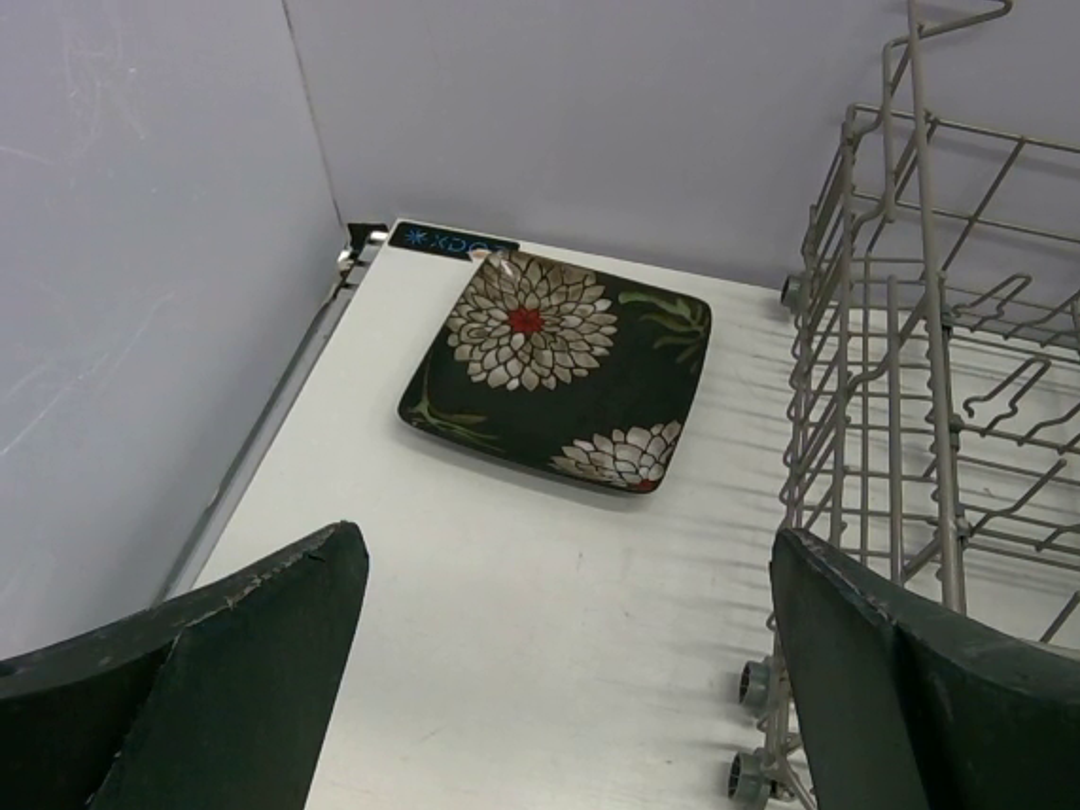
If the camera were level and pointing due south, would the dish rack at (997, 447) be toward the east or west?
a: west b: east
=> a
After flipping this image so top swaps with bottom, is the dish rack at (997, 447) on the right or left?
a: left b: right
=> b
